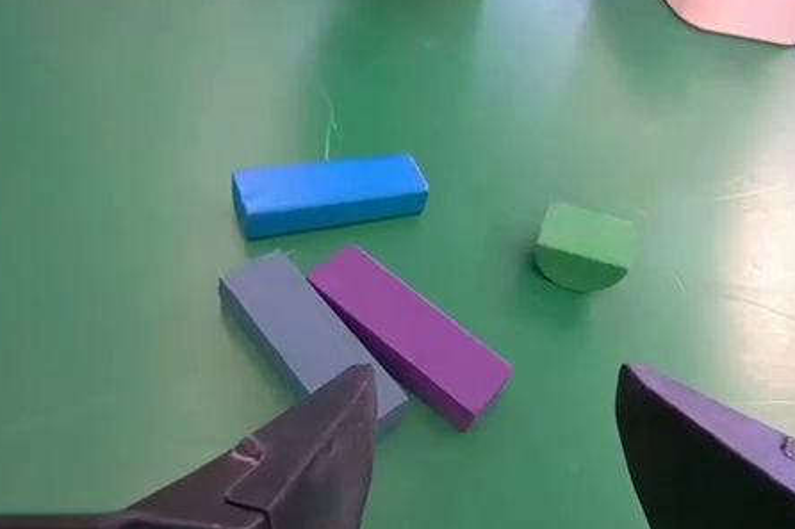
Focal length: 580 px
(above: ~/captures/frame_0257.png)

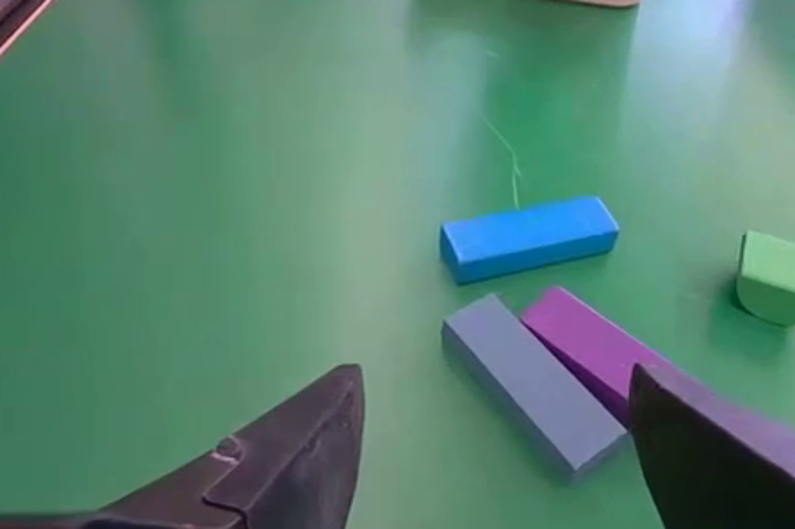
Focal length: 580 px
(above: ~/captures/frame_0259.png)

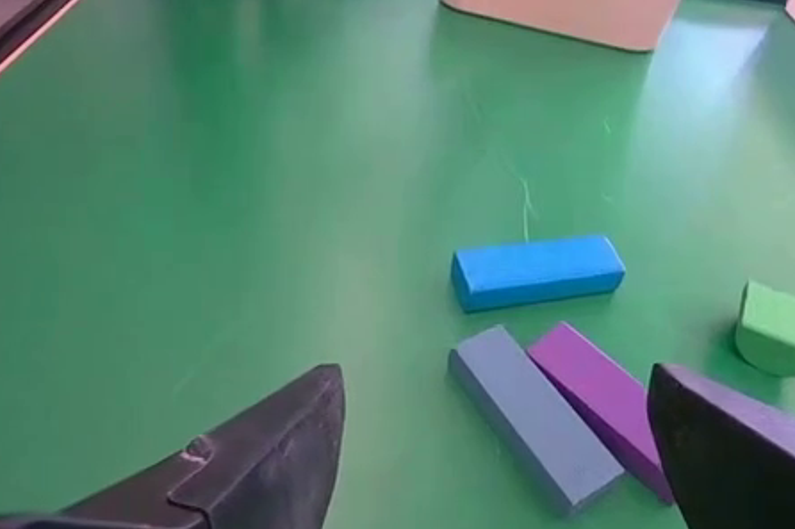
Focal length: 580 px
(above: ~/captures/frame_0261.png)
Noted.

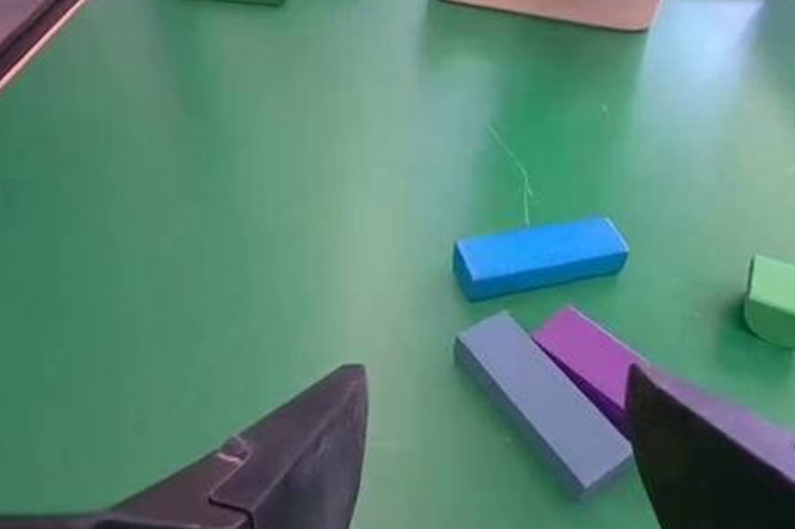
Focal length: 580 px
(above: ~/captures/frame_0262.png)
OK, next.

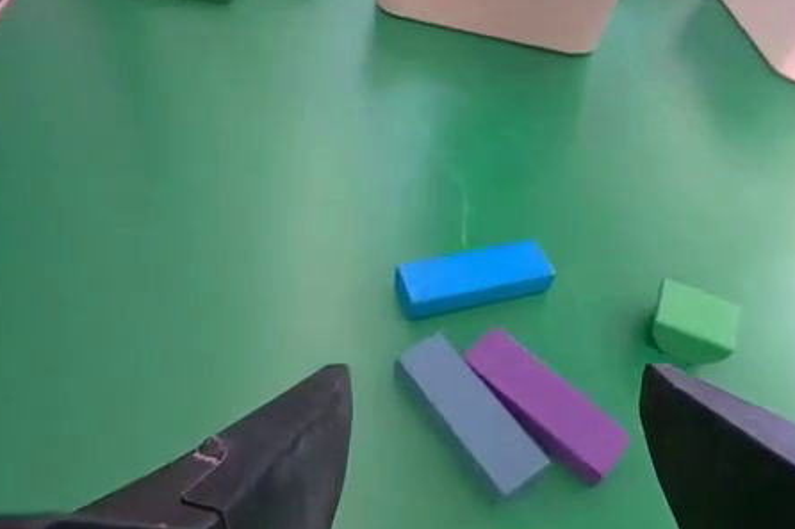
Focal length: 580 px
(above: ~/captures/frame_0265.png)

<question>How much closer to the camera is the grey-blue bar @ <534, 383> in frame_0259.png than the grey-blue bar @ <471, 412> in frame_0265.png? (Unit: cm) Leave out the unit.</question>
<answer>3.3</answer>
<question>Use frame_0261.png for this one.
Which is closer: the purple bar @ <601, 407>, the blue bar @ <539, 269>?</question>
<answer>purple bar</answer>
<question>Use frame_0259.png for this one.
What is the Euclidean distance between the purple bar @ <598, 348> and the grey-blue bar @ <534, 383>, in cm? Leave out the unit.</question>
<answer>2.9</answer>
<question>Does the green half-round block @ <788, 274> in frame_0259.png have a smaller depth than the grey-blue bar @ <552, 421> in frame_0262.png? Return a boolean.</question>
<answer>False</answer>
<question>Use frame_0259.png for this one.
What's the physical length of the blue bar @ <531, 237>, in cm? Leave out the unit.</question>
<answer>7.9</answer>
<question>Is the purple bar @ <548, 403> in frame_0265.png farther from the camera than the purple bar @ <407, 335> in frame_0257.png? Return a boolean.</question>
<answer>True</answer>
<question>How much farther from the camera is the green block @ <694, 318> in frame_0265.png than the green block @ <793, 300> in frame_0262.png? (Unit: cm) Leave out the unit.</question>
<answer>3.8</answer>
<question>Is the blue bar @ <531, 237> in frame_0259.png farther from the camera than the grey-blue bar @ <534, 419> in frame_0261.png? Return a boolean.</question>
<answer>True</answer>
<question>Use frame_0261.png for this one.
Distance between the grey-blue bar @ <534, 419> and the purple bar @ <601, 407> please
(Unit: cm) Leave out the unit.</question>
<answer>2.6</answer>
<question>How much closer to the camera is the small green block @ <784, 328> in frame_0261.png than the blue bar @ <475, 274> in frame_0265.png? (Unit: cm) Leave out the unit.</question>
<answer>3.9</answer>
